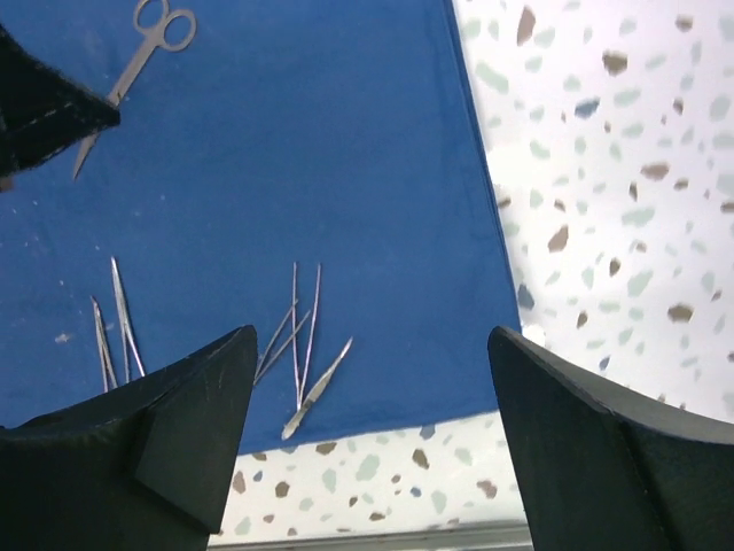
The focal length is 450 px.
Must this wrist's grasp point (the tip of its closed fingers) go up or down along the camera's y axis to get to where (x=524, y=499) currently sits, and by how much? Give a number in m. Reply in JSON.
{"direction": "down", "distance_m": 0.038}

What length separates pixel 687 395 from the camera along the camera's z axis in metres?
0.365

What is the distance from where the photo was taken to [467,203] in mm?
352

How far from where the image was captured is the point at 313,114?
0.358 m

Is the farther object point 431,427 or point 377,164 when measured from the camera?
point 431,427

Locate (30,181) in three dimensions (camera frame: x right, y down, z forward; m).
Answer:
(-0.294, -0.085, 0.378)

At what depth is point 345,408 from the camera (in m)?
0.376

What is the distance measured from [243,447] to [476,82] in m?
0.358

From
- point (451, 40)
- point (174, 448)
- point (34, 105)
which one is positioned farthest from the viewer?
point (451, 40)

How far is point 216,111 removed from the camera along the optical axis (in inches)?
14.30

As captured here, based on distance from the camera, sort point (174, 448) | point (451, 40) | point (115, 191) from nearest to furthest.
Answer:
point (174, 448) → point (451, 40) → point (115, 191)

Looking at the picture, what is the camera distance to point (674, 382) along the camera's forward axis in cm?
36.5

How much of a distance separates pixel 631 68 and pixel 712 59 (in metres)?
0.059

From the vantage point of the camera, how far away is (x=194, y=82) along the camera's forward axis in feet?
1.188

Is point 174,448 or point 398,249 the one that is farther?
point 398,249

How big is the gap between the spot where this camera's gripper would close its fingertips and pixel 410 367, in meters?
0.226

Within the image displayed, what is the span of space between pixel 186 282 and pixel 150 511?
0.324m

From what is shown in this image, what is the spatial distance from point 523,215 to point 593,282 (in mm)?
79

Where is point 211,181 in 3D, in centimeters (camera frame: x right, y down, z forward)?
(-13.5, -8.3, 36.9)

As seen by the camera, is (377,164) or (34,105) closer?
(34,105)

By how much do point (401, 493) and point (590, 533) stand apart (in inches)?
13.42

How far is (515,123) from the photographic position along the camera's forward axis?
1.158ft

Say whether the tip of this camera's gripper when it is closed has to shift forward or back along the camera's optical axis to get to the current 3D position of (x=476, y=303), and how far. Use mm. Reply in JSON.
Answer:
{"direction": "forward", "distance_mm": 203}

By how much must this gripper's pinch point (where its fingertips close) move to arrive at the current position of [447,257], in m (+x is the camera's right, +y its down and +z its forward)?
(0.058, -0.037, 0.207)

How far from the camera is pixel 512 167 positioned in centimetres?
35.7

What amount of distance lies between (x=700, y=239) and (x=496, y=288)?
168 millimetres

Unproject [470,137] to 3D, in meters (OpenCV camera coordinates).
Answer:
(0.073, -0.113, 0.349)
